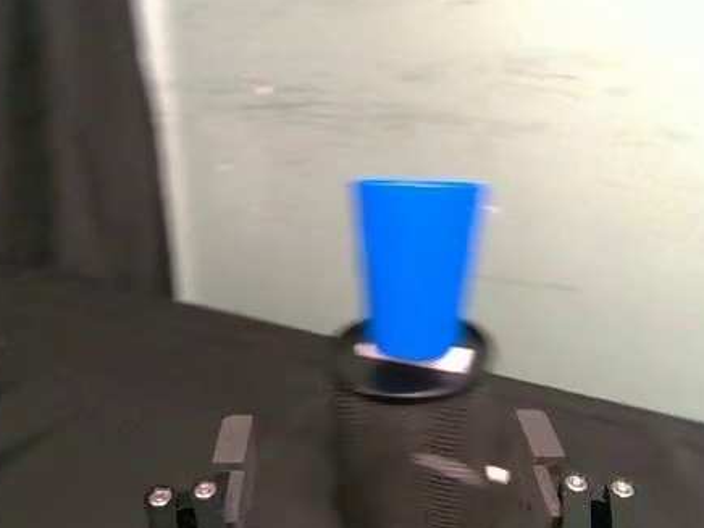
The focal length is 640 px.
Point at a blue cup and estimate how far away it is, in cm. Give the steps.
Position in the image: (419, 225)
Opposite edges: (419, 180), (419, 360)
Apparent span = 360 − 180 = 180 px
Actual span ≈ 8.4 cm
Depth = focal length × actual span / apparent span = 640 × 8.4 / 180 = 29.9 cm
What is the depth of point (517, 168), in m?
0.72
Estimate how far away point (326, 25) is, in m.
0.79
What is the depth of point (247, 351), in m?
0.54
